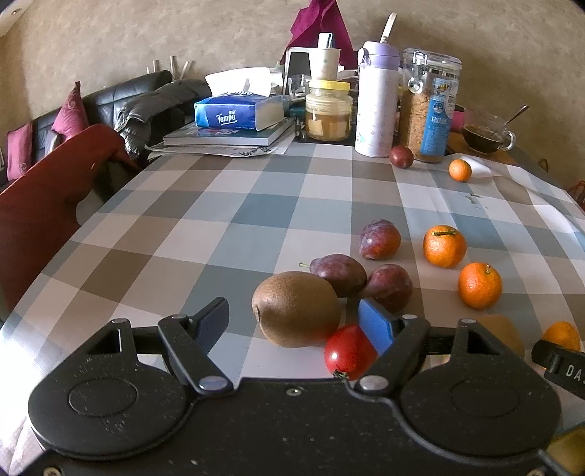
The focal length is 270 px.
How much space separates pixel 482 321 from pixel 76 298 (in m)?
0.34

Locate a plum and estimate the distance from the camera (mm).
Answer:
[401, 156], 377 mm

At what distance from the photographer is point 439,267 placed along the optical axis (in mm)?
231

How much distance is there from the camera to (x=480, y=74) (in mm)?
1076

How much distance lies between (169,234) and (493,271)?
1.045ft

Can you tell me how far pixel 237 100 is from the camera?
463 mm

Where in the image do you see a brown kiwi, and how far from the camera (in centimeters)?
[297,308], 15.7 centimeters

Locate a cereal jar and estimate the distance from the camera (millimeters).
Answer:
(430, 106), 353 millimeters

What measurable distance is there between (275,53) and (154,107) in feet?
3.26

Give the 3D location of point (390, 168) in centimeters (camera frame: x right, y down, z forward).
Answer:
(14.9, -10.8, 39.6)

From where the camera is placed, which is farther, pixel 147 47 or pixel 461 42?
pixel 147 47

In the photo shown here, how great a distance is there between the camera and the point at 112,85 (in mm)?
1489

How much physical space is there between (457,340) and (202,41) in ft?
5.98

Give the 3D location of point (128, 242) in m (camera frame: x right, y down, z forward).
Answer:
(-0.188, 0.005, 0.267)

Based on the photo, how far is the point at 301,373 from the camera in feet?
0.53

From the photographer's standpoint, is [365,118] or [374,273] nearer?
[374,273]

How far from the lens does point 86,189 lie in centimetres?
37.2

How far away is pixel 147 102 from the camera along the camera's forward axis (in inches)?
23.89

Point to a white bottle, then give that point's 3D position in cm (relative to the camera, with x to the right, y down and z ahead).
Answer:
[377, 99], at (12.7, -21.4, 36.9)

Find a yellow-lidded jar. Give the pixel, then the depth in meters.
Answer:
(328, 110), 0.442 meters

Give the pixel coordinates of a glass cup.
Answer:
(486, 134)

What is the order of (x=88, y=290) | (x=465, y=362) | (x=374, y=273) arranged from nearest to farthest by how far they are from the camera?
(x=465, y=362), (x=374, y=273), (x=88, y=290)

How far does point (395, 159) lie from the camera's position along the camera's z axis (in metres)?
0.38
